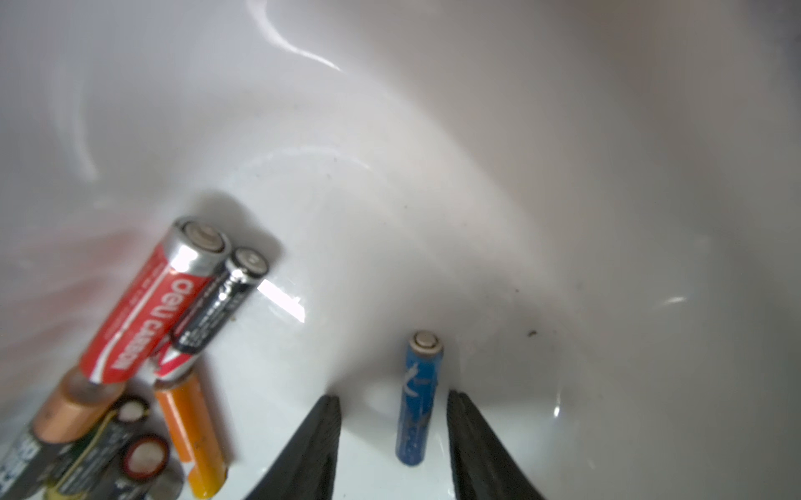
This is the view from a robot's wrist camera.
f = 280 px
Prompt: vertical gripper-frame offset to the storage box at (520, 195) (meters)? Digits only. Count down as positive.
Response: -0.065

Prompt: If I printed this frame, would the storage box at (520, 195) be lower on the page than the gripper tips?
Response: no

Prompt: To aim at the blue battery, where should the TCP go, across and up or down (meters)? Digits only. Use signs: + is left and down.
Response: (-0.006, -0.012)

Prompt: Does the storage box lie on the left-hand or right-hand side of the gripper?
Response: right

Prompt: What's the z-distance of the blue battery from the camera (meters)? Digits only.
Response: 0.085

